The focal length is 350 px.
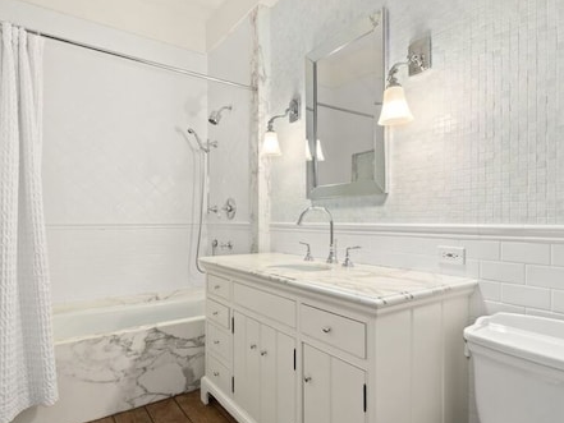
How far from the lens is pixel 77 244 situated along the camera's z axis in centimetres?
260

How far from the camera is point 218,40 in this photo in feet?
10.0

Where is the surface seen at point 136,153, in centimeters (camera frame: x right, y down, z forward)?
(-120, -47, 286)

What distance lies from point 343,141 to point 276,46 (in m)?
0.99

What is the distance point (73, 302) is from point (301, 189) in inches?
73.7

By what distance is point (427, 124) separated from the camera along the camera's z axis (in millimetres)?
1496

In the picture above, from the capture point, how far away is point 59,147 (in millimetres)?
2558

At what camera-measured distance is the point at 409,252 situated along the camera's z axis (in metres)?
1.54

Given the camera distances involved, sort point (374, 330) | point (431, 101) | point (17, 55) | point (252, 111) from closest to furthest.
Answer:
point (374, 330), point (431, 101), point (17, 55), point (252, 111)

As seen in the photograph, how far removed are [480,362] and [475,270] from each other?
0.38m

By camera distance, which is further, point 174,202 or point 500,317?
point 174,202

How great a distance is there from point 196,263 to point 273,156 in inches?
51.8

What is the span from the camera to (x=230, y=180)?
284 centimetres

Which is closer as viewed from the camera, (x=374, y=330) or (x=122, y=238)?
(x=374, y=330)

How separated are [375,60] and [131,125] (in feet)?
6.63

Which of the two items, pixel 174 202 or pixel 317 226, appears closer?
pixel 317 226

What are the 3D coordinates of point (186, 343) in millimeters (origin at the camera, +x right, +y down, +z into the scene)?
(-595, 816, 2137)

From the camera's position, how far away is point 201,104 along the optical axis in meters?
3.19

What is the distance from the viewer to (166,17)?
303 cm

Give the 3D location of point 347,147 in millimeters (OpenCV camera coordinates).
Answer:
(344, -337, 1869)

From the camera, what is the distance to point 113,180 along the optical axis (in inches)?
109

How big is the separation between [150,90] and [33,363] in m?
2.16

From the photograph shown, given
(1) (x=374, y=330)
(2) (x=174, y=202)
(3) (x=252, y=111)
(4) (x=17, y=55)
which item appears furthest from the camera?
(2) (x=174, y=202)
